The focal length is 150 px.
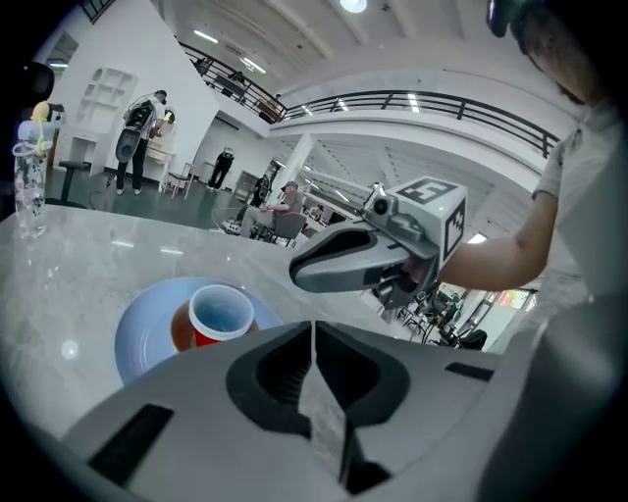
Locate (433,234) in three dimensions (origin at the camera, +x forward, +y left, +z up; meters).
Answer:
(0.117, -0.114, 0.014)

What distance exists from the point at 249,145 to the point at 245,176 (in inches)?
40.79

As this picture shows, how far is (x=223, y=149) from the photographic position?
139.19 inches

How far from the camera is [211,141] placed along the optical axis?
125.88 inches

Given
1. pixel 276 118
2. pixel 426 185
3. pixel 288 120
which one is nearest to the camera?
pixel 426 185

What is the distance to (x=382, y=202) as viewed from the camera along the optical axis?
15.5cm

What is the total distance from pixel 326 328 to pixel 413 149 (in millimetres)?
2261

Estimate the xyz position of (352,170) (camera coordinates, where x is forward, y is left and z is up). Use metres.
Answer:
(3.653, -1.082, 2.164)

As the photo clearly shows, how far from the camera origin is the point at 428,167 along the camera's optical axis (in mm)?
1738

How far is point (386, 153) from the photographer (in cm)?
204.5

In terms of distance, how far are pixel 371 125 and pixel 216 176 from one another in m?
4.267

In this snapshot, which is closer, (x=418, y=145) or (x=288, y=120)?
(x=418, y=145)

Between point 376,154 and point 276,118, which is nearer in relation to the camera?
point 376,154

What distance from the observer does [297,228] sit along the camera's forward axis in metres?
2.053

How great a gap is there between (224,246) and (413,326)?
443.3 cm

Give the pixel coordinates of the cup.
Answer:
(221, 313)

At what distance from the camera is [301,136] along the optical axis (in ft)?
9.226

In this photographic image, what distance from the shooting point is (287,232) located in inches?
80.14

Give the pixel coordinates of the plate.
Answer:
(145, 333)
